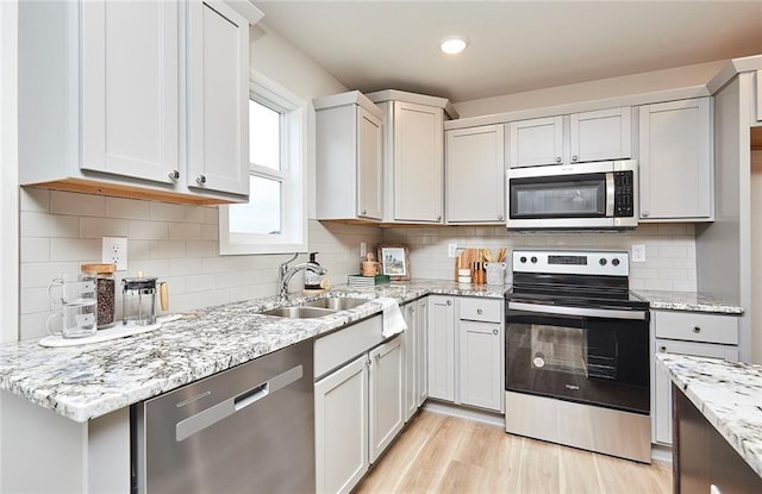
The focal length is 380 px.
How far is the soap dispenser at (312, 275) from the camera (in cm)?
246.5
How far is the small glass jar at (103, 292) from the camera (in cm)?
133.9
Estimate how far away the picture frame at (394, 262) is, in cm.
330.1
